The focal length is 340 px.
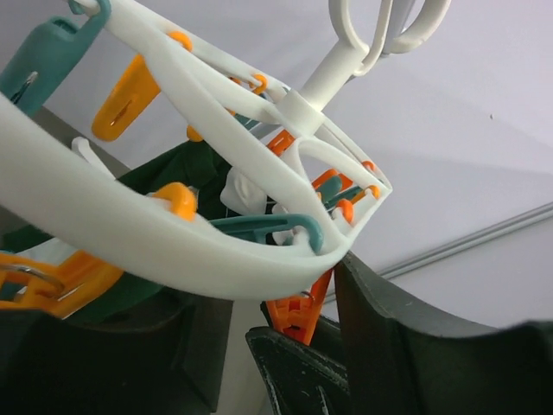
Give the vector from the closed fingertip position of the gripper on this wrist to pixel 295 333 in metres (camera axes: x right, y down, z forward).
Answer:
(0.006, 0.037, 0.002)

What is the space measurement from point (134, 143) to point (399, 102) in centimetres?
57.7

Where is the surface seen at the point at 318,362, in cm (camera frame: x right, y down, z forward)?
(1.6, 6.4, 14.0)

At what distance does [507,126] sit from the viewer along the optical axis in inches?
28.38

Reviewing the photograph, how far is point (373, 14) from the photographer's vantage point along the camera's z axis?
1.852 ft

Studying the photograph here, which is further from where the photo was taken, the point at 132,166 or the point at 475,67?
the point at 132,166

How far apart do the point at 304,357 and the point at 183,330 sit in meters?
0.080

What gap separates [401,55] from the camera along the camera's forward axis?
61.4cm

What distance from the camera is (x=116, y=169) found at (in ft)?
2.359

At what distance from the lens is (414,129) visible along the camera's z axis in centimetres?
72.3

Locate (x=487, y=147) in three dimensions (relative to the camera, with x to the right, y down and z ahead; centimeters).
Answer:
(46.9, -13.7, 75.7)

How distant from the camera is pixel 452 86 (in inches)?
25.94

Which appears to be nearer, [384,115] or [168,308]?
[168,308]

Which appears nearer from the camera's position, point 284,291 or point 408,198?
point 284,291

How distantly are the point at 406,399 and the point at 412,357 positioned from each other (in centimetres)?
1.6

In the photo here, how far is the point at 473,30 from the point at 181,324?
715mm

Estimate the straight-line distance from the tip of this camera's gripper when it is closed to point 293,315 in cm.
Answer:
2.9

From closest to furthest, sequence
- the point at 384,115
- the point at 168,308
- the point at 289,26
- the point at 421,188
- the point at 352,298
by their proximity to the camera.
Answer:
the point at 168,308
the point at 352,298
the point at 289,26
the point at 384,115
the point at 421,188

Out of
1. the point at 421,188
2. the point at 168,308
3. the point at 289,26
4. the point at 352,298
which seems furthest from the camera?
the point at 421,188

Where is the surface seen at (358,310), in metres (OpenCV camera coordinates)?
(0.022, 0.029, 0.096)

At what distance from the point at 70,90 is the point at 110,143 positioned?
0.134 meters

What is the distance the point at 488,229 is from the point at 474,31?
549 millimetres

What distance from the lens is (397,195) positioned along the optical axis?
86.0 cm

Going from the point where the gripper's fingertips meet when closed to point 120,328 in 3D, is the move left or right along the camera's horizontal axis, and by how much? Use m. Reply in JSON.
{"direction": "left", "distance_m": 0.031}

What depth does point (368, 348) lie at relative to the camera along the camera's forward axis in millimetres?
85

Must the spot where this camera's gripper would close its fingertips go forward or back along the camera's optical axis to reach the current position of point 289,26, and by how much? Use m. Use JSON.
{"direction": "forward", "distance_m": 0.427}

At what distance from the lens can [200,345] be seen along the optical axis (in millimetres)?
88
